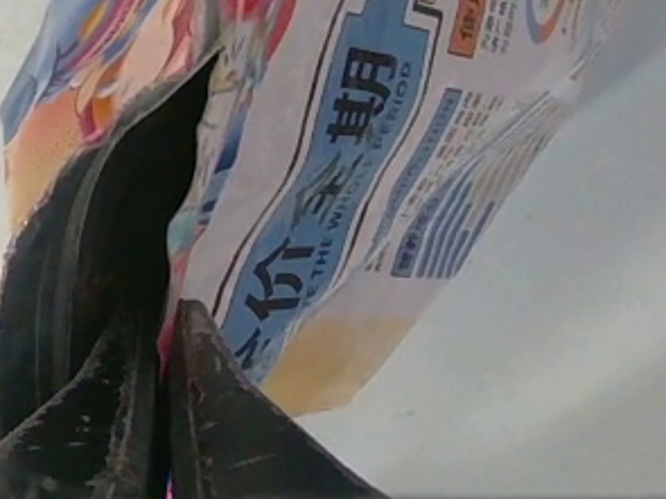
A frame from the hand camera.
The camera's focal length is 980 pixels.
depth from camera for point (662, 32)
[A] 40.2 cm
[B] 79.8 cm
[A] 40.2 cm
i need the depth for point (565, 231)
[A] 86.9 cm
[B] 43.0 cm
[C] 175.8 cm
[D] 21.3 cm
[B] 43.0 cm
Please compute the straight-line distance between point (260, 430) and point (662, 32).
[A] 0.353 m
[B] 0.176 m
[A] 0.353 m
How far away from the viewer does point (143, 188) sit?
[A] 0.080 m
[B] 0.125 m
[B] 0.125 m
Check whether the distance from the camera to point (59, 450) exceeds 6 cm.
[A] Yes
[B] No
[A] Yes
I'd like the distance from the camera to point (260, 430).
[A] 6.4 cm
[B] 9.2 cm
[B] 9.2 cm
